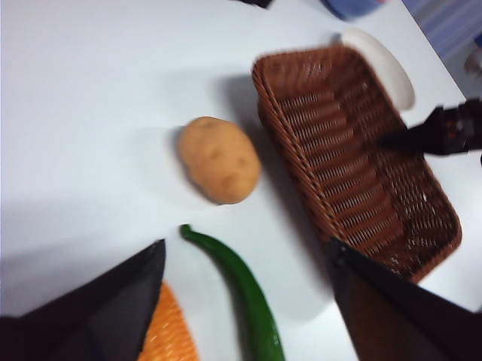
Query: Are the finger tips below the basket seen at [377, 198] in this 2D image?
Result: Yes.
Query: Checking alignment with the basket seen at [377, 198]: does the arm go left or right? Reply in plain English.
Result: With respect to the fingers, the basket seen at [377, 198] is located on the right.
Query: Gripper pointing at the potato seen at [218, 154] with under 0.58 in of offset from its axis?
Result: No.
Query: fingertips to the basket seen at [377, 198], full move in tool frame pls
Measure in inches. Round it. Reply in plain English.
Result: Using the gripper's own axes, the move from the fingertips to the basket seen at [377, 198] is 7 in right, 4 in down and 12 in forward.
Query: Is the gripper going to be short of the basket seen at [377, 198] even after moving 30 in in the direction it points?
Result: No.
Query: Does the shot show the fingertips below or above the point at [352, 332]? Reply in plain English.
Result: In the shot, the fingertips are above the point at [352, 332].
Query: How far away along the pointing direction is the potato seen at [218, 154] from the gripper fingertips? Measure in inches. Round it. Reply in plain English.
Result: Depth-wise, along the approach, the potato seen at [218, 154] lies in front of the fingers by 7 in.
